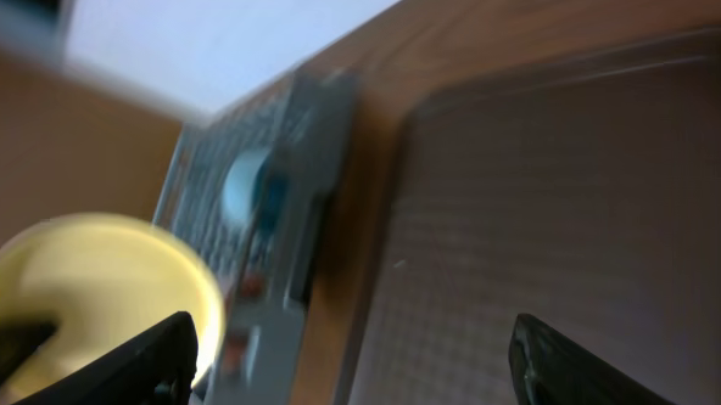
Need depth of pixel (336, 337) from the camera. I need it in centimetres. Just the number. 44.0
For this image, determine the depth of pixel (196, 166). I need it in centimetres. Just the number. 85.3
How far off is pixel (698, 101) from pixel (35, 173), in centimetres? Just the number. 108.4
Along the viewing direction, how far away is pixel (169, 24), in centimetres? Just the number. 66.3
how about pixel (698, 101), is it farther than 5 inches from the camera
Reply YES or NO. YES
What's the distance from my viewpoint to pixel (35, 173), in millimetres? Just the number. 830
